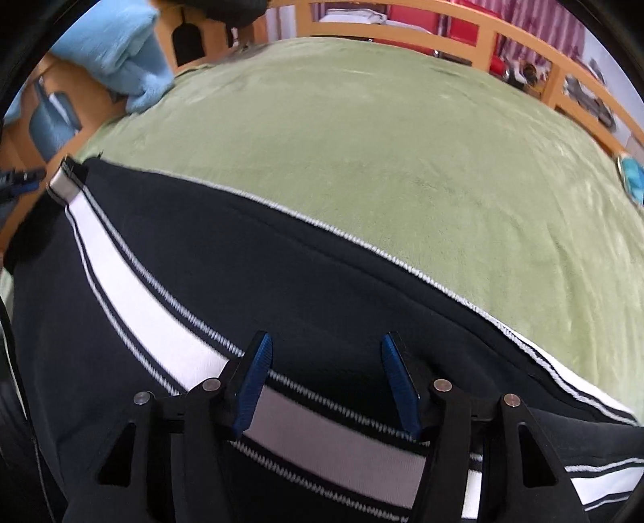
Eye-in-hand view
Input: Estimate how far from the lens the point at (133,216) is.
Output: 17.1 cm
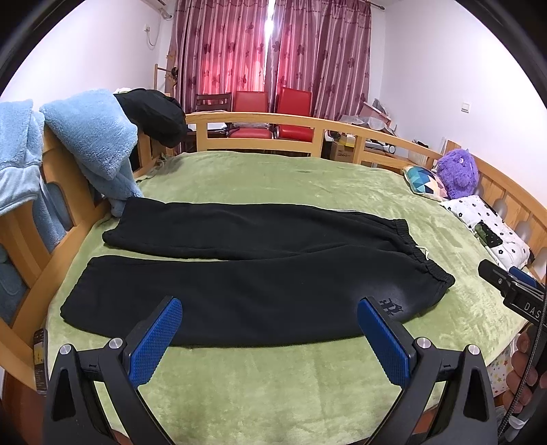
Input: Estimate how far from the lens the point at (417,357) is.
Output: 5.9 cm
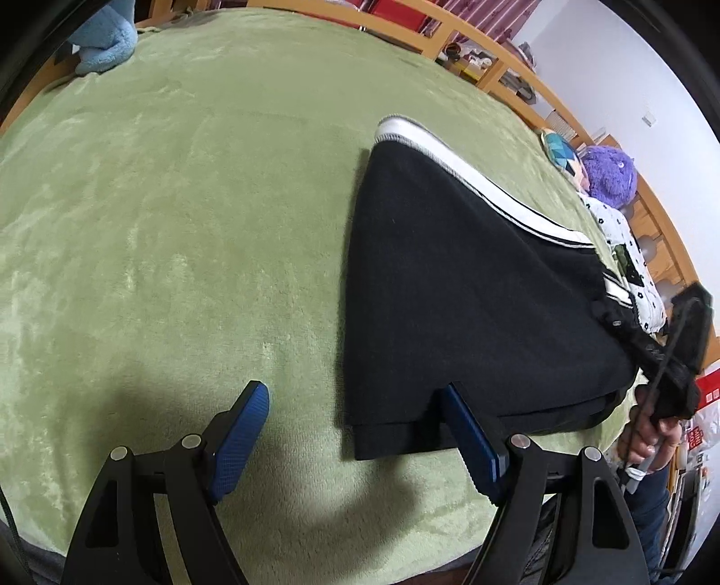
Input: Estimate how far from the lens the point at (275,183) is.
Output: 17.8 cm
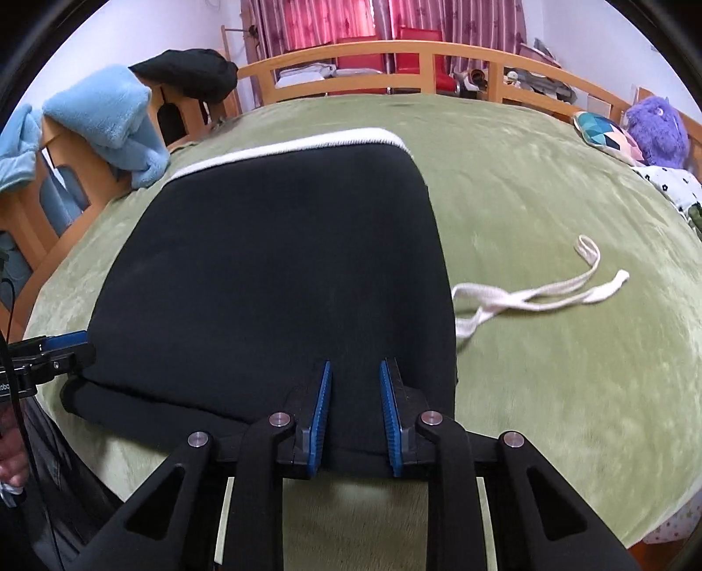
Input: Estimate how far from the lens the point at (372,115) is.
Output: 60.4 cm
